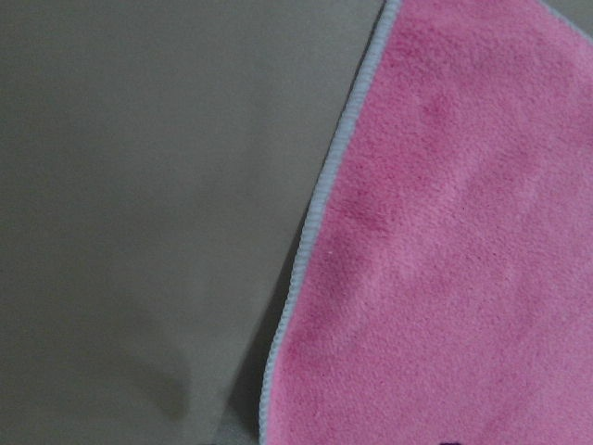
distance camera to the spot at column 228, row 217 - 16.7 centimetres
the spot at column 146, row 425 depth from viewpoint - 16.5 centimetres
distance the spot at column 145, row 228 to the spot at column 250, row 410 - 8.6 centimetres
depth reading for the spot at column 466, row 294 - 20.7 centimetres
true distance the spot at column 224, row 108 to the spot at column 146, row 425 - 12.5 centimetres
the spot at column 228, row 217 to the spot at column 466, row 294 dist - 12.1 centimetres
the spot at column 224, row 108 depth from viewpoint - 16.3 centimetres
